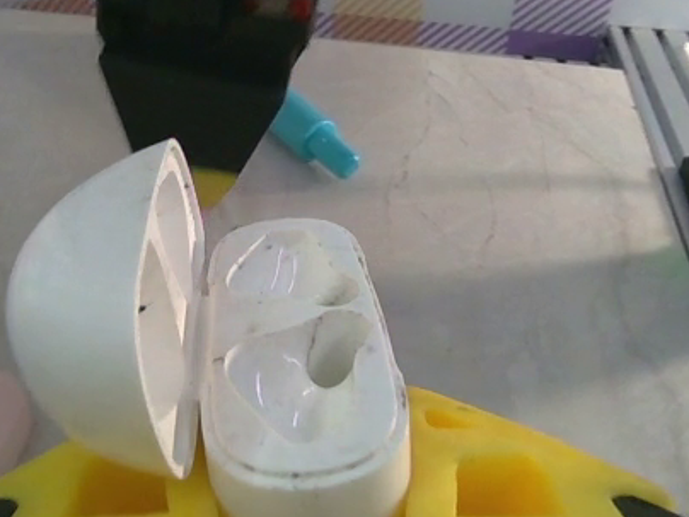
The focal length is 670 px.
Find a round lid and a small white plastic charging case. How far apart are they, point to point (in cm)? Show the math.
Round lid: at (104, 309), depth ≈ 5.6 cm
Small white plastic charging case: at (304, 405), depth ≈ 6.3 cm
Difference across the image ≈ 2.0 cm
Depth difference = 6.3 − 5.6 = 0.7 cm
Distance = √(difference across the image² + depth difference²) = √(2.0² + 0.7²) = 2.1 cm
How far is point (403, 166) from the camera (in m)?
0.46
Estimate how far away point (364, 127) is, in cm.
49.9
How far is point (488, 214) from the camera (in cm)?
42.5
